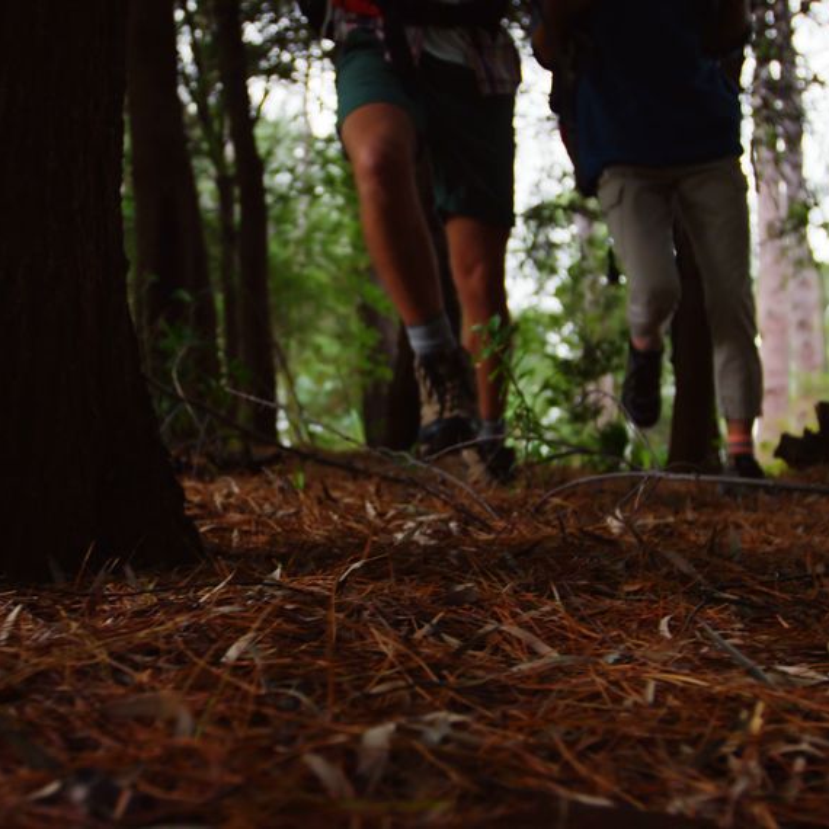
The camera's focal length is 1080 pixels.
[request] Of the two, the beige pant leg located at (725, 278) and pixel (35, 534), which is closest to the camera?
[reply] Pixel (35, 534).
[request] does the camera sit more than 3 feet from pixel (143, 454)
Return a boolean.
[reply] True
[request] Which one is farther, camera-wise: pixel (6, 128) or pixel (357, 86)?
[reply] Pixel (357, 86).
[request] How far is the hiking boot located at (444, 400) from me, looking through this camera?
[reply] 8.3 feet.
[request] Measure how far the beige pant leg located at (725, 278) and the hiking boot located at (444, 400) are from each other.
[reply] 2.4 feet.
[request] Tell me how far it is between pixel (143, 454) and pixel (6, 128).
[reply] 1.5 feet.
